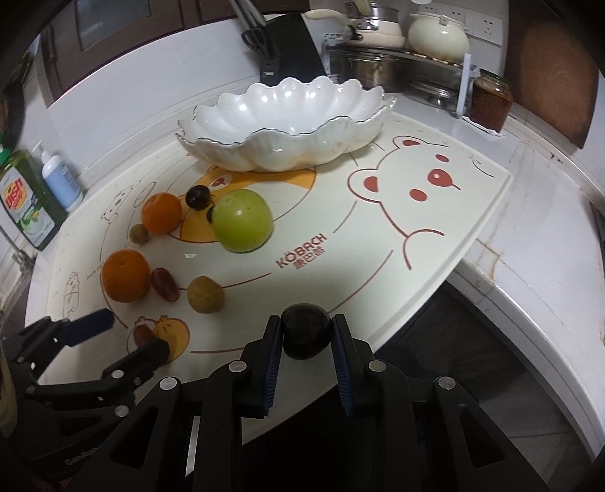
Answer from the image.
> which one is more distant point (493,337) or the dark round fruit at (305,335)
point (493,337)
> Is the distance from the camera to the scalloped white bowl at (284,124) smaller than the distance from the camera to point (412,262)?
no
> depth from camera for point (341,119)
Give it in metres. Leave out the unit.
0.173
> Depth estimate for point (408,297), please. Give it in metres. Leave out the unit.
0.149
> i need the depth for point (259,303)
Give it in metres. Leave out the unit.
0.158
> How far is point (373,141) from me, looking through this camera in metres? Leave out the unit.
0.297
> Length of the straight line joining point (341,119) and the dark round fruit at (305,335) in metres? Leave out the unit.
0.166
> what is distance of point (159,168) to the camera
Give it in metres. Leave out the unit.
0.325
